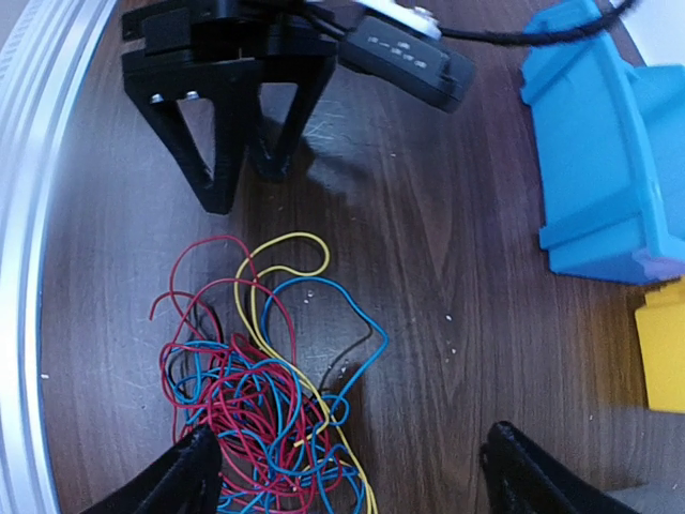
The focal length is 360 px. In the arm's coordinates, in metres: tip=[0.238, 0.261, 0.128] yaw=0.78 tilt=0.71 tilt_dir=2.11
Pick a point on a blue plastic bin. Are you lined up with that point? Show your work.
Blue plastic bin: pixel (607, 117)
Where the gripper would land if lowered straight down: (317, 403)
Error right in the image ~ 0.179 m
Error up in the image ~ 0.163 m
Image right, in the arm's axes = (cos(yaw), sin(yaw)) = (cos(0.78), sin(0.78)) = (0.711, 0.703)
Image up, in the arm's axes = (-sin(yaw), cos(yaw)) = (-0.703, 0.711)
Move = error right * image right + error up * image up = 0.179 * (0.711, 0.703) + 0.163 * (-0.703, 0.711) = (0.013, 0.242) m
New position = tip + move = (0.238, 0.261) + (0.013, 0.242) = (0.251, 0.503) m
Distance to move = sqrt(0.013**2 + 0.242**2) = 0.242 m
Lined up (within 0.02 m)? 0.242 >= 0.02, so no
